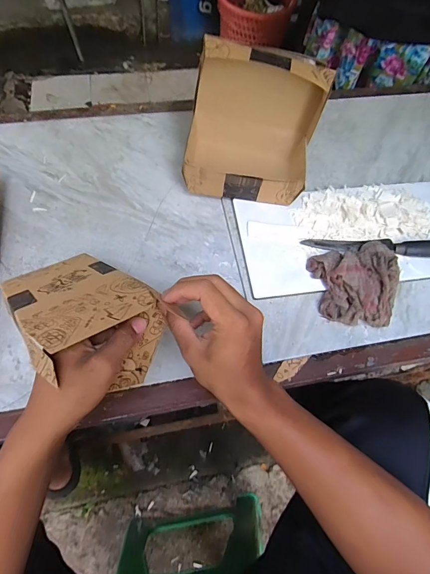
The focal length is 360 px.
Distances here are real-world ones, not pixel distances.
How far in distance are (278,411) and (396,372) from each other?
2.378 feet

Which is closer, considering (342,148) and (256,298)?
(256,298)

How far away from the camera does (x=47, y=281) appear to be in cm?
40.7

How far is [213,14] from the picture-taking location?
1.60 meters

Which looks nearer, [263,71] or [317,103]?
[263,71]

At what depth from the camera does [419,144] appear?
0.68 meters

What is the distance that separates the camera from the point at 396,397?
0.43m

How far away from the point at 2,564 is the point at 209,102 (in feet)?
1.85

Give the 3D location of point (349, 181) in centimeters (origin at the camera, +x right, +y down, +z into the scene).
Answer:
(23.7, -18.6, 63.0)

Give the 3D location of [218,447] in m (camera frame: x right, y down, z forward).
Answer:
(0.010, 0.442, 0.985)

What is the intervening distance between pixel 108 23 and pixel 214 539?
198.6 cm

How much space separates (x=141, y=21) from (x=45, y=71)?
481 mm

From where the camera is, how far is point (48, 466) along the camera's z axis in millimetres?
303

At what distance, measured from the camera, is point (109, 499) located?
3.027 feet

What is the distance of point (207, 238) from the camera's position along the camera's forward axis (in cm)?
56.8

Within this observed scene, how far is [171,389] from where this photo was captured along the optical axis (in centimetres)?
47.2

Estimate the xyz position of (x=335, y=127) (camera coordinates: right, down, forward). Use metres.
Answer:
(0.232, -0.308, 0.688)

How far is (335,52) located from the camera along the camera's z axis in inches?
35.21

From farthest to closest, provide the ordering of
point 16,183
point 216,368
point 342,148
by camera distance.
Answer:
point 342,148, point 16,183, point 216,368

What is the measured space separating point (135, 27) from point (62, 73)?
389 millimetres

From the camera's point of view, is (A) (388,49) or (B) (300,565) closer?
(B) (300,565)

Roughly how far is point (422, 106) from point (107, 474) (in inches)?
44.23

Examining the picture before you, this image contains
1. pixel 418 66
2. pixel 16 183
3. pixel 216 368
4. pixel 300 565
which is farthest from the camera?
pixel 418 66
